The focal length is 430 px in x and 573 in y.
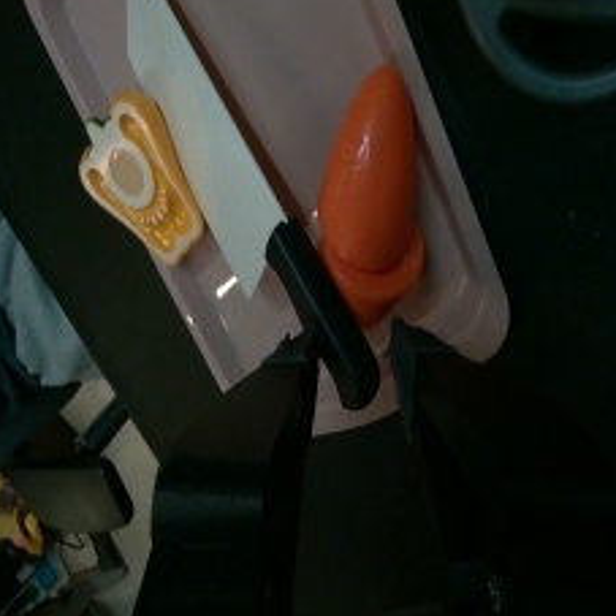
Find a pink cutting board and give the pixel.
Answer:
(264, 44)

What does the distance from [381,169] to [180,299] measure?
0.12 meters

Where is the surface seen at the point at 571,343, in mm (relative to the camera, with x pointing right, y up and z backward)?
(97, -10, -153)

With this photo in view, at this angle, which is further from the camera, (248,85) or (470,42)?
(248,85)

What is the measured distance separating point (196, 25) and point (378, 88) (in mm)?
85

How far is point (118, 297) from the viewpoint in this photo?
0.25 metres

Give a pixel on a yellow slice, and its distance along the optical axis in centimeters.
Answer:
(139, 177), 18.6 centimeters

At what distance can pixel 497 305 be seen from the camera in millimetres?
147

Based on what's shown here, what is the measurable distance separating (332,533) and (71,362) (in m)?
0.45

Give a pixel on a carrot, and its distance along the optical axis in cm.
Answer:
[373, 169], 13.5 cm

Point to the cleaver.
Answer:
(204,142)

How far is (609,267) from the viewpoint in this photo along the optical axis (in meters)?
0.14

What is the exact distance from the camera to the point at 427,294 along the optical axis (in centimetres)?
16.7

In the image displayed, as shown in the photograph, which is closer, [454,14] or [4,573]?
[454,14]

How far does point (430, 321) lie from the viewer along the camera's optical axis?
0.17 meters

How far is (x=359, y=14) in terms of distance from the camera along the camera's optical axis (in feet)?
0.48

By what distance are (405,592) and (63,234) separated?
0.25 metres

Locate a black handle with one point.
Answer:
(318, 299)

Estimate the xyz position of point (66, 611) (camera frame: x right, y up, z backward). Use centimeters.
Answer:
(-90.4, -85.3, -163.4)

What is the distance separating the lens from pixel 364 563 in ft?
0.79

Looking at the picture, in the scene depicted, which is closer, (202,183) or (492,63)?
(492,63)

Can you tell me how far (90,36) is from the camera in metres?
0.20
